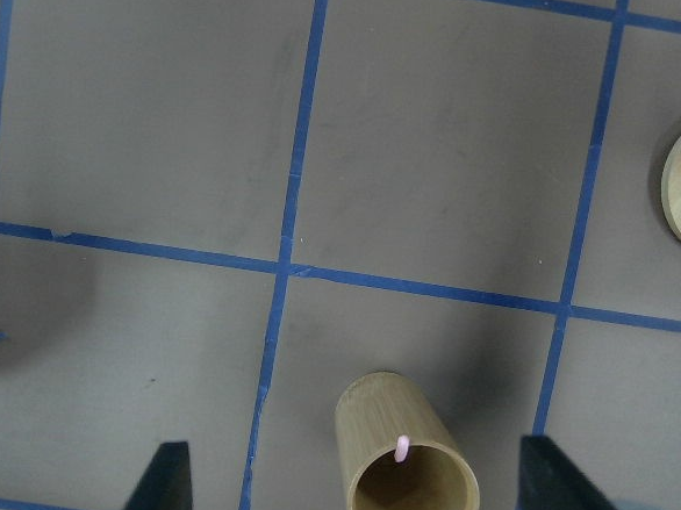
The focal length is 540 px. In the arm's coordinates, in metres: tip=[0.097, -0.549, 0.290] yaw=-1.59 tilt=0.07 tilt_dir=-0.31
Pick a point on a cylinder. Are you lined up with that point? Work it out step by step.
Cylinder: pixel (427, 494)
Spot straight below the gripper: (320, 310)
Gap right in the picture: about 0.074 m
Gap up in the picture: about -0.130 m
Picture right, in the arm's axes = (cos(yaw), sin(yaw)) = (cos(-1.59), sin(-1.59)) = (-0.019, -1.000)
Picture up, in the arm's axes = (-sin(yaw), cos(yaw)) = (1.000, -0.019)
Move = gap right * picture right + gap up * picture up = 0.074 * (-0.019, -1.000) + (-0.130) * (1.000, -0.019) = (-0.131, -0.072) m
New position = tip + move = (0.097, -0.549) + (-0.131, -0.072) = (-0.034, -0.621) m
Distance to move = sqrt((-0.131)^2 + (-0.072)^2) = 0.149 m
Lined up (within 0.02 m)? 0.149 >= 0.02, so no
